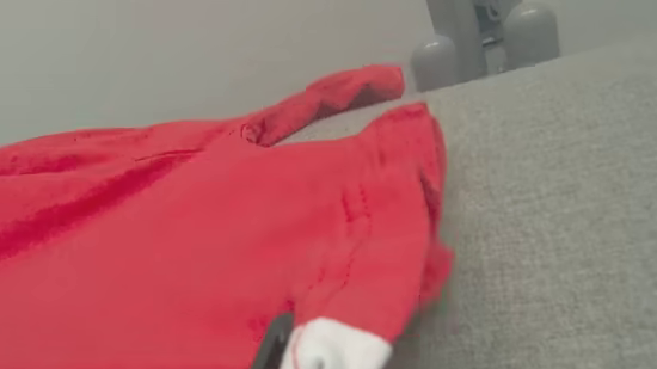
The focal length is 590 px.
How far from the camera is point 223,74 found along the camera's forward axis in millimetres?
541

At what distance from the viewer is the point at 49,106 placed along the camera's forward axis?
0.579 meters

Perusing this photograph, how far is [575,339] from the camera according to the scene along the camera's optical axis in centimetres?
13.2

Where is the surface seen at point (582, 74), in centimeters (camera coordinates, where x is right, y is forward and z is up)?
(8.6, 21.2, 3.7)

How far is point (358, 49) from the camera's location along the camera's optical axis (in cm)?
51.4

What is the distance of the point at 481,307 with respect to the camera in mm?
149

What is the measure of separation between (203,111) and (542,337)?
0.473m

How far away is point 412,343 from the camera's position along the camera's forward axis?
5.86 inches

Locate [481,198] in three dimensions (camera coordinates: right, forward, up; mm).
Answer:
(46, 182, -5)

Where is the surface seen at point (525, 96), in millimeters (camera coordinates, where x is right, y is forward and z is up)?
(68, 215, 30)

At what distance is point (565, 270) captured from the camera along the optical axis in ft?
0.485

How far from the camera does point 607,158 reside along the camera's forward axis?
173 millimetres

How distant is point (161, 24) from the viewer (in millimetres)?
518

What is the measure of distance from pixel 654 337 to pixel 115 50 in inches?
19.99
